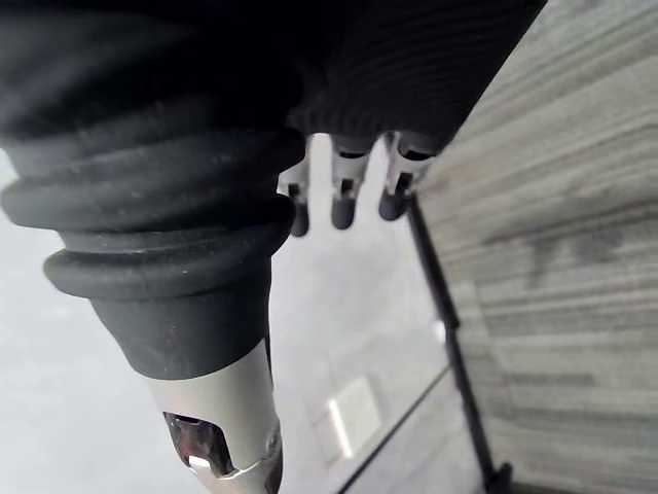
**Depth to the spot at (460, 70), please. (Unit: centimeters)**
7 centimetres.

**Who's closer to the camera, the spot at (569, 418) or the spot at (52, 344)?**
The spot at (52, 344).

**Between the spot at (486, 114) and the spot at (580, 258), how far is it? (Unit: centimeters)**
31 centimetres.

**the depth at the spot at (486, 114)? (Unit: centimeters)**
58 centimetres.

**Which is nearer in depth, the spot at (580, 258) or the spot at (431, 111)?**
The spot at (431, 111).

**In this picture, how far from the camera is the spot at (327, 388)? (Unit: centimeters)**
44 centimetres.

